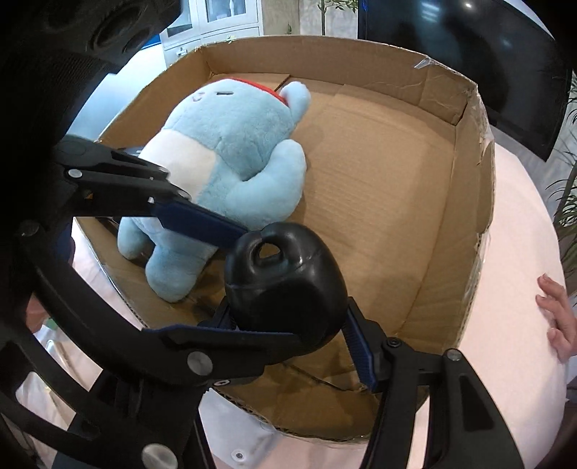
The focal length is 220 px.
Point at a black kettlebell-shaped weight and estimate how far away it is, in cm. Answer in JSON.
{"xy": [293, 290], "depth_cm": 9.0}
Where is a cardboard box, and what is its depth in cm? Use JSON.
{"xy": [393, 134], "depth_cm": 21.8}
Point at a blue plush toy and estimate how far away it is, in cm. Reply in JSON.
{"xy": [225, 147], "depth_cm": 15.0}
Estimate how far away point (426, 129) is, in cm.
21.4
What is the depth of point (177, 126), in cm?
14.9
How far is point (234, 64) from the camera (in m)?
0.290
